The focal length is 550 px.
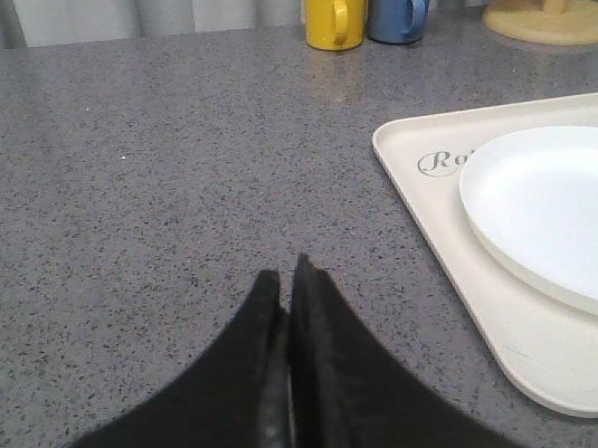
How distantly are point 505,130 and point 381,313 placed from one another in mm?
229

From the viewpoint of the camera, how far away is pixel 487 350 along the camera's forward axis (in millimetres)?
288

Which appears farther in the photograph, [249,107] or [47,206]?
[249,107]

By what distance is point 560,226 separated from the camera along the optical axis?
0.355 metres

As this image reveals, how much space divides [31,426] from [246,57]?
445 mm

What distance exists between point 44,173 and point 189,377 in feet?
1.317

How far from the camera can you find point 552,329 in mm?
295

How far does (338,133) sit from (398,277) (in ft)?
0.573

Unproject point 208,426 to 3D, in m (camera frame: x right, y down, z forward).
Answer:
(-0.010, 0.023, 0.065)

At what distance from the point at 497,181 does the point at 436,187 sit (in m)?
0.043

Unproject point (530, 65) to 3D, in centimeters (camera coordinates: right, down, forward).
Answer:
(23.9, -16.4, 56.2)

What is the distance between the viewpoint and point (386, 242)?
0.353 metres

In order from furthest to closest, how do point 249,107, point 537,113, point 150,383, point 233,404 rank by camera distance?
point 249,107 > point 537,113 > point 150,383 > point 233,404

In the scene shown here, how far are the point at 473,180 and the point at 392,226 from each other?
0.067 metres

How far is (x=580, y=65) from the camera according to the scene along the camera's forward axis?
0.556 metres

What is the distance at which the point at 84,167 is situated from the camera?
0.434 m

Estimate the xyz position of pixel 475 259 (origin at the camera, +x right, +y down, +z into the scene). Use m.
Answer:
(0.107, 0.021, 0.337)

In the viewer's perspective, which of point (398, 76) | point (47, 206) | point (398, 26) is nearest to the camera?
point (47, 206)

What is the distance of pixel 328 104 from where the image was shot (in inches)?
19.95

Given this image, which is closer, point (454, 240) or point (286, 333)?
point (286, 333)

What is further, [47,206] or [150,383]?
[47,206]

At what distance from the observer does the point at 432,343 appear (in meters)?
0.292

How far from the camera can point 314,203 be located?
387 mm
